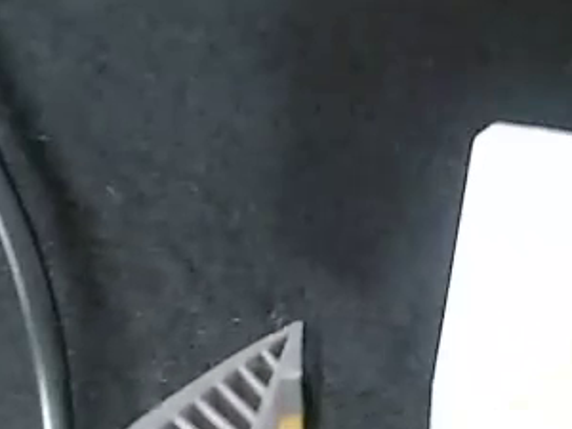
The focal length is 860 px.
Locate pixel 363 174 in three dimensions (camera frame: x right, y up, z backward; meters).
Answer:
(0.012, 0.006, -0.137)

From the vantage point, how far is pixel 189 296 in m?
0.15

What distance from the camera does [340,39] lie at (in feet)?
0.44

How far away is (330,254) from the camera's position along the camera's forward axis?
140 mm

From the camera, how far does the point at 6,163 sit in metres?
0.15

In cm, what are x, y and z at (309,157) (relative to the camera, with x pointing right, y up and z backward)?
(0.4, 0.9, -13.8)

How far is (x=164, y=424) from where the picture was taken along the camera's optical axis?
10.4 centimetres

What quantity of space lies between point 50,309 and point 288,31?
61mm

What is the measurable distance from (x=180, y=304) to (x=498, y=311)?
58 mm

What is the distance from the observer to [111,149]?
0.470 ft

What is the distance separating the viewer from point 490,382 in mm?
112

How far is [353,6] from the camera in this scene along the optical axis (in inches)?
5.18

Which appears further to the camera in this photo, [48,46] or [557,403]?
[48,46]

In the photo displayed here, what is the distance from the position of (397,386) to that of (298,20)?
61 millimetres

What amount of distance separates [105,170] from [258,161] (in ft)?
0.08

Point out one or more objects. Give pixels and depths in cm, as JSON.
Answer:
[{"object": "white corded outlet socket", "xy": [536, 311], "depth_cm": 11.0}]

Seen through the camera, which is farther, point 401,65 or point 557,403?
point 401,65

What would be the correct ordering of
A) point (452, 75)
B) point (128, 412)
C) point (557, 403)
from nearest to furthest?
point (557, 403) < point (452, 75) < point (128, 412)
